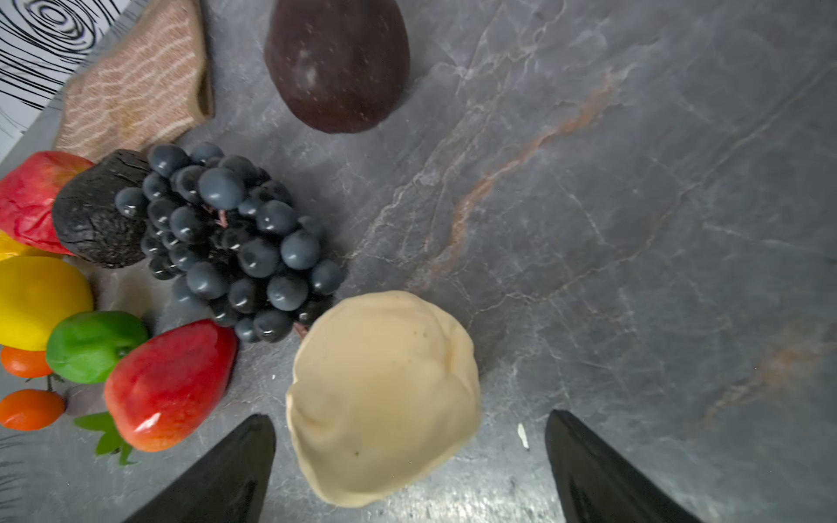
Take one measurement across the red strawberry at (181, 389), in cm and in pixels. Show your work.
Real size: about 5.6 cm
Edges: (148, 341), (203, 421)
Apparent size = sqrt((203 - 148)^2 + (421 - 341)^2) = 97 px
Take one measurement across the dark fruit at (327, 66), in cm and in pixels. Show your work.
Real size: about 5.7 cm
Edges: (267, 66), (409, 66)
Apparent size = 409 - 267 = 142 px
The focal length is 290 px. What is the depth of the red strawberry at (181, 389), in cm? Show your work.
Distance = focal length * real size / apparent size = 290 * 5.6 / 97 = 16.7 cm
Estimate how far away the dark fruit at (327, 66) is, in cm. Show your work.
Distance = focal length * real size / apparent size = 290 * 5.7 / 142 = 11.6 cm
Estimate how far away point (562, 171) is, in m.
0.12
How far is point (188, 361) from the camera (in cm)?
17.3
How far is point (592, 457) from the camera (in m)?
0.07
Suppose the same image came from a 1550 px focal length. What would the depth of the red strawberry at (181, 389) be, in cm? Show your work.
Distance = focal length * real size / apparent size = 1550 * 5.6 / 97 = 89.5 cm
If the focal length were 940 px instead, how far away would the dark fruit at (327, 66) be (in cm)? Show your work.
Distance = focal length * real size / apparent size = 940 * 5.7 / 142 = 37.7 cm
